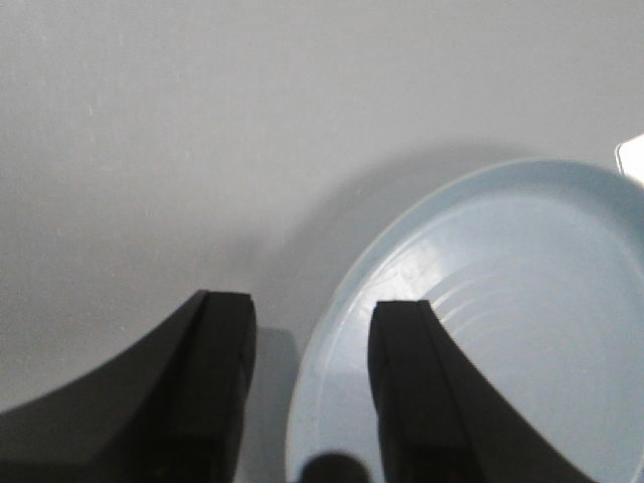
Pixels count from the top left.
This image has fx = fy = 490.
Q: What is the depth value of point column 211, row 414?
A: approximately 7.8 cm
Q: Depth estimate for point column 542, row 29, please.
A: approximately 19.5 cm
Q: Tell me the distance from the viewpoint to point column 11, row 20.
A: approximately 14.6 cm
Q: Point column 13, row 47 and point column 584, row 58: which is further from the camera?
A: point column 584, row 58
